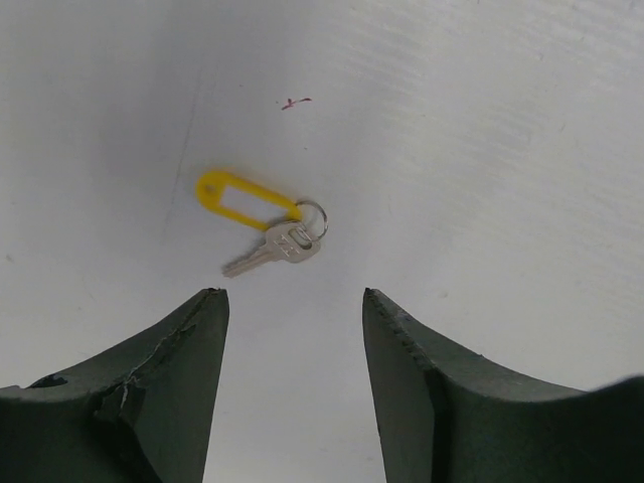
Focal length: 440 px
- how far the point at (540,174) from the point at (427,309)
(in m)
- 0.088m
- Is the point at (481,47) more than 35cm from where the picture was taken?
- Nope
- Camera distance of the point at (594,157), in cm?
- 17.5cm
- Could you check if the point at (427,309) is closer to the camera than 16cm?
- Nope
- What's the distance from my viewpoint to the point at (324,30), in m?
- 0.152m
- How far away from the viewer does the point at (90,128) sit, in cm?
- 17.9cm
